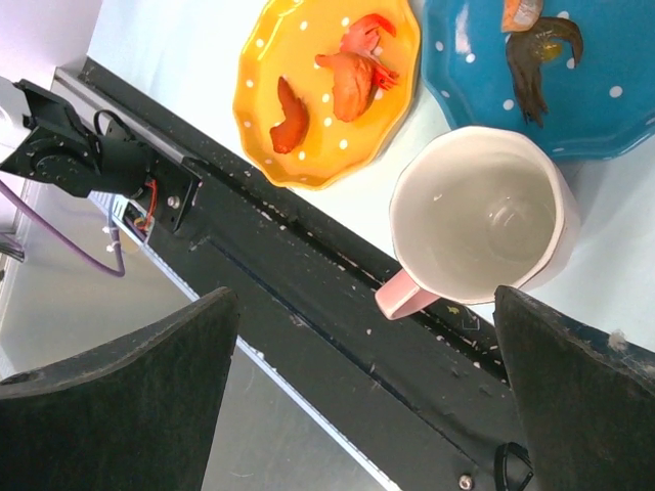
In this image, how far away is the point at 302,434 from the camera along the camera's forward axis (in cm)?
39.2

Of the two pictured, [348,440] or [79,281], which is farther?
[79,281]

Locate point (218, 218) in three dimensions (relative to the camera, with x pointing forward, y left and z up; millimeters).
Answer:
(474, 113, 28)

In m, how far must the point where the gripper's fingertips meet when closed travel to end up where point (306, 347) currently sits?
0.256

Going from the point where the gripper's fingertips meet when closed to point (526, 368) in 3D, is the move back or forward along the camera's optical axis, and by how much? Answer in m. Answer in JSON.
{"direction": "back", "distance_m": 0.033}

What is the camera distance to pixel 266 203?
18.19 inches

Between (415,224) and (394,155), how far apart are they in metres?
0.137

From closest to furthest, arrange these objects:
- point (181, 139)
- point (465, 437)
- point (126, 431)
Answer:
point (126, 431)
point (465, 437)
point (181, 139)

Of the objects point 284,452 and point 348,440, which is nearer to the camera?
point 348,440

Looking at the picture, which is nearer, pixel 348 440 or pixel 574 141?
pixel 574 141

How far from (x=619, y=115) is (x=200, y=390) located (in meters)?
0.272

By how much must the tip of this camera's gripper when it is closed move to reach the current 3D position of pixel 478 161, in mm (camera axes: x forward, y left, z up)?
(82, -68, 63)

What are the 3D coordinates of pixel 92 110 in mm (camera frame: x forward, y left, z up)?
(635, 323, 186)

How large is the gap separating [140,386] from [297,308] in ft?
1.035

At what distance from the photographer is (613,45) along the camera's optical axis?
0.251 metres

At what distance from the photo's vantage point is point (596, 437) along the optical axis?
8.0 cm

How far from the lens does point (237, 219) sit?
0.456 metres

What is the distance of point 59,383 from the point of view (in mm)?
75

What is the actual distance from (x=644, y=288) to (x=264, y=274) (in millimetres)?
309

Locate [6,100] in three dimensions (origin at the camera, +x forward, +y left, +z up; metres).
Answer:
(0.401, 0.274, 0.124)

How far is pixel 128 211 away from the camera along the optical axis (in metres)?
0.581

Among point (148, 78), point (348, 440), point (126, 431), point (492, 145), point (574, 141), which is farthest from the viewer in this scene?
point (148, 78)

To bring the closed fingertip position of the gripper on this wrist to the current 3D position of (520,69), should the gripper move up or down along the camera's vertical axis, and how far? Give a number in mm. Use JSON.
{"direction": "up", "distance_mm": 133}

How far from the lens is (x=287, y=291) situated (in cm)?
41.1

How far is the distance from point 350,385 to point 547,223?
0.200 m

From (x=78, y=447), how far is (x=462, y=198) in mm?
226

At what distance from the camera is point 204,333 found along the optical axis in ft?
0.399
